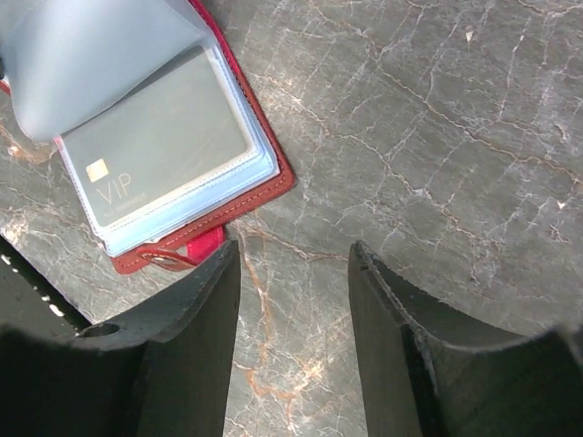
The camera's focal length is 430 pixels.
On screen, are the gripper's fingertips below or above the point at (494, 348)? above
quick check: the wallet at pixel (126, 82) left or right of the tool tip left
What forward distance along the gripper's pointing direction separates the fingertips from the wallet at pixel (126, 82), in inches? 3.1
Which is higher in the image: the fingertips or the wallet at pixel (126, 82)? the wallet at pixel (126, 82)
